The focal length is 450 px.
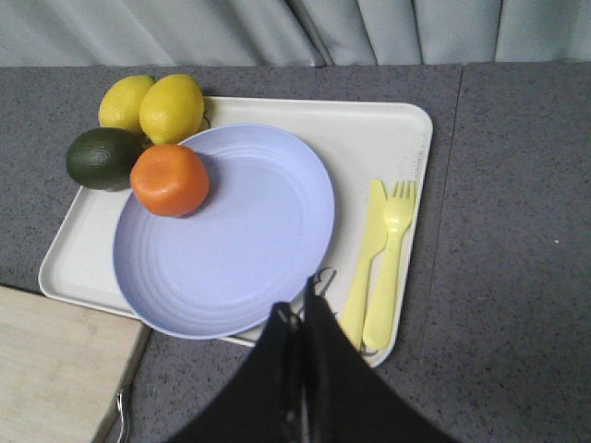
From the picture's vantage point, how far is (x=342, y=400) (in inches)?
2.80

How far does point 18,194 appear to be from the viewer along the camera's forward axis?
1.853 ft

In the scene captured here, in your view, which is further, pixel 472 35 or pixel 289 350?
pixel 472 35

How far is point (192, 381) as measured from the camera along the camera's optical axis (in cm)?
40.0

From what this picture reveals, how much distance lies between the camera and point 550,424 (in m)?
0.318

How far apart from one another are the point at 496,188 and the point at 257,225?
223 millimetres

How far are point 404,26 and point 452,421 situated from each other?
35.1 centimetres

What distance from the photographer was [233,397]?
0.073m

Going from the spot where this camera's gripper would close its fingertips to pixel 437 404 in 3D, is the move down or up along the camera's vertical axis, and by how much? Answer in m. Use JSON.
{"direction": "down", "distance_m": 0.113}

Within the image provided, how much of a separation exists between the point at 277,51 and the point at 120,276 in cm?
30.5

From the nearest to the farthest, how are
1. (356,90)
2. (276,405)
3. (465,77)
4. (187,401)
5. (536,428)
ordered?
1. (276,405)
2. (536,428)
3. (187,401)
4. (465,77)
5. (356,90)

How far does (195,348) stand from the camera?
1.355 ft

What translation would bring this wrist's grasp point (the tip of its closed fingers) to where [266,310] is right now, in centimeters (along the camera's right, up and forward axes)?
(-2.6, -5.5, 28.2)

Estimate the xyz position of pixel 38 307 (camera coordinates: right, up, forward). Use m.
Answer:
(-0.254, -0.097, 0.458)

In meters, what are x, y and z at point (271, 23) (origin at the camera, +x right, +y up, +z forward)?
(-0.023, 0.201, 0.490)

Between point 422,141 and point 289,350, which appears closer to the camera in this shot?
point 289,350

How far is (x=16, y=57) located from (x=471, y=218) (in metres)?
0.670

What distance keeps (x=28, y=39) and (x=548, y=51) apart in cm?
64.2

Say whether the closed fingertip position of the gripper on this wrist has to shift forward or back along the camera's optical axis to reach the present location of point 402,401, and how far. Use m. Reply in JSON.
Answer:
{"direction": "back", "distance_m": 0.045}

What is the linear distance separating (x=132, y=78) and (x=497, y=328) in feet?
1.479

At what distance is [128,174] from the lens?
494 mm

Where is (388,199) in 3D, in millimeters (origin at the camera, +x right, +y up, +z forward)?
(88, 10, 419)

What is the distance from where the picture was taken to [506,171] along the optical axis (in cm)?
41.0

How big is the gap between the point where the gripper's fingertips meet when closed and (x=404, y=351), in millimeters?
275

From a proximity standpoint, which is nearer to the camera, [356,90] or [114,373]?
[114,373]

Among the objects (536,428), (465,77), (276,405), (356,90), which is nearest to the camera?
(276,405)

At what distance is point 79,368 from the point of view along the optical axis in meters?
0.416
